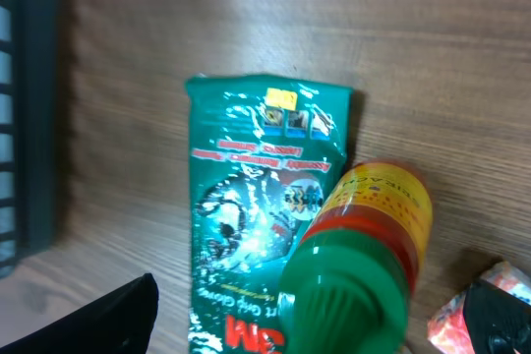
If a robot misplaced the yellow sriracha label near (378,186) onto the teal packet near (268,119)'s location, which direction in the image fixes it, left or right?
right
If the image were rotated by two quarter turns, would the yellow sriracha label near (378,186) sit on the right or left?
left
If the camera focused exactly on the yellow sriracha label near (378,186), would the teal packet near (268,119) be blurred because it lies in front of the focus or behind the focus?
behind the focus
